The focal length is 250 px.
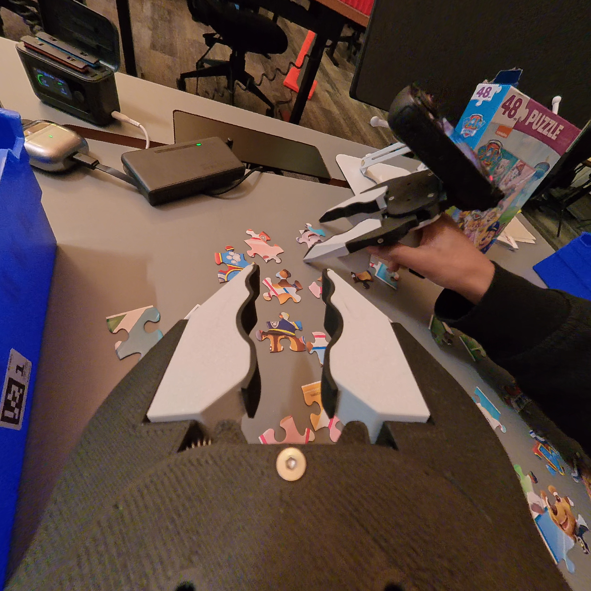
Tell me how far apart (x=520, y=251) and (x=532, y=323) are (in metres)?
0.484

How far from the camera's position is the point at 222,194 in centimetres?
32.4

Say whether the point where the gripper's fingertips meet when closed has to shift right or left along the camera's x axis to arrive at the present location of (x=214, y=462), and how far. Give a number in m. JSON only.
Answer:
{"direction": "left", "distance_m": 0.017}

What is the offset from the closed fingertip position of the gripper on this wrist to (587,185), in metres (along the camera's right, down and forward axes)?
(4.077, -1.519, 3.313)

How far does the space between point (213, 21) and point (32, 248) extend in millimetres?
1979

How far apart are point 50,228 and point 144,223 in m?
0.075

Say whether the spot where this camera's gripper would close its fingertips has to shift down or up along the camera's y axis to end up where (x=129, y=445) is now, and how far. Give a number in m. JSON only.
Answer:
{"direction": "down", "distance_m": 0.049}

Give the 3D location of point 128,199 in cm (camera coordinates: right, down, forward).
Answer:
(-18.0, -10.4, 26.7)

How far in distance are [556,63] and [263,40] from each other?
1769mm

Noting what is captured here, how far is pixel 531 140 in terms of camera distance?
31.2 cm

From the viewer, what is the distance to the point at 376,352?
0.265 ft

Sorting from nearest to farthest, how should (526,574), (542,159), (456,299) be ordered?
(526,574)
(456,299)
(542,159)

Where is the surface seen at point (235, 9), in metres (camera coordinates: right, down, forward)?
(-0.345, -1.653, 1.434)

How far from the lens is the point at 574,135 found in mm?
333

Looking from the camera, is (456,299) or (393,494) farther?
(456,299)

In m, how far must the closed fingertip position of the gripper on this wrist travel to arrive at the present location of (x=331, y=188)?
0.331

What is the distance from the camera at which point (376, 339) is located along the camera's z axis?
3.39 inches

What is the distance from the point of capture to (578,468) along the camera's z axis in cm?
30.6

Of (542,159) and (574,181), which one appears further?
(574,181)

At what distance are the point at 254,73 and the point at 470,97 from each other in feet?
9.046

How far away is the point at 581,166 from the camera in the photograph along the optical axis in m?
3.543

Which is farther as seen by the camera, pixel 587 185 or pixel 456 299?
pixel 587 185

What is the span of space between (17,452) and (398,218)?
0.324 m

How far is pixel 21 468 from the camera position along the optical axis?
145 mm

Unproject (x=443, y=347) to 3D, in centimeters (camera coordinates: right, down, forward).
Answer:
(19.7, 6.9, 33.0)

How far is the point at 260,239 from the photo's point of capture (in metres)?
0.307

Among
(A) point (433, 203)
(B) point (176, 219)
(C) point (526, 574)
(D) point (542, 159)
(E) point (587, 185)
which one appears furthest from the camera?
(E) point (587, 185)
